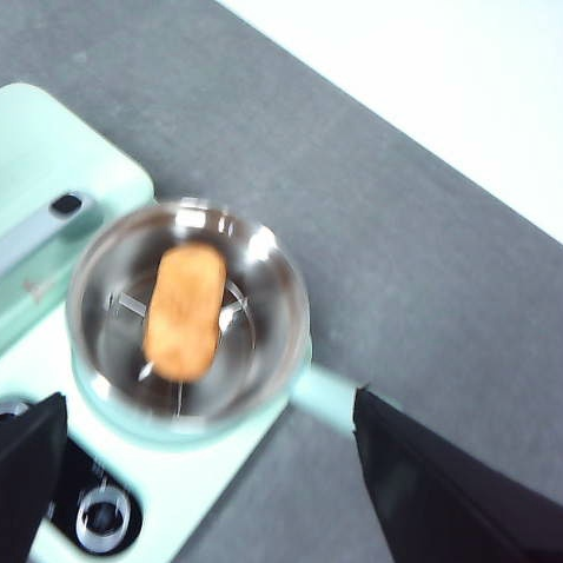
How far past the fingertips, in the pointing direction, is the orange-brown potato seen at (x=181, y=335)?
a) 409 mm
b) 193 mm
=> b
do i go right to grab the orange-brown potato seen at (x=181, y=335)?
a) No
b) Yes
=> a
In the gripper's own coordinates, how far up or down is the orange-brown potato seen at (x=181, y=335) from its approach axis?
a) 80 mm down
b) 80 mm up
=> a
